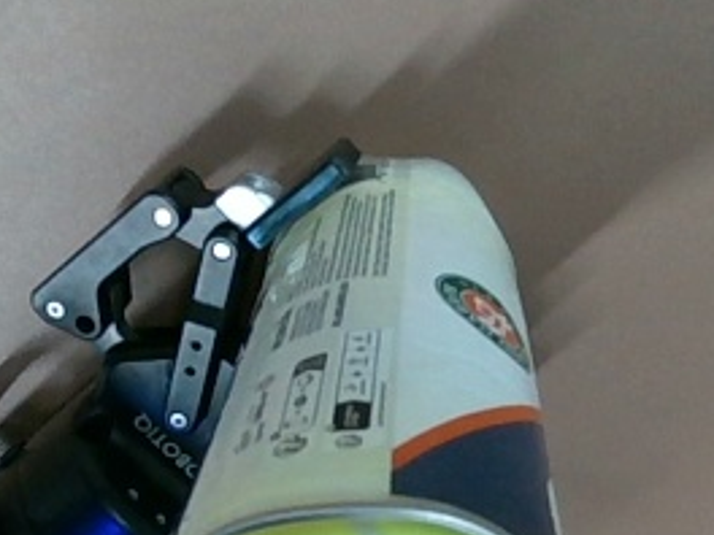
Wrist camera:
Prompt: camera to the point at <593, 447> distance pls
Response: 38.3 centimeters

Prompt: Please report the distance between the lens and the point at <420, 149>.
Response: 33.6 centimeters

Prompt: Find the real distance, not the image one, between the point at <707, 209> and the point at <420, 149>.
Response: 9.5 centimeters

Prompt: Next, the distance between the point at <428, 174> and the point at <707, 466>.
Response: 17.4 centimeters

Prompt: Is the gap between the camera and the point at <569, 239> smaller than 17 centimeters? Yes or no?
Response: No

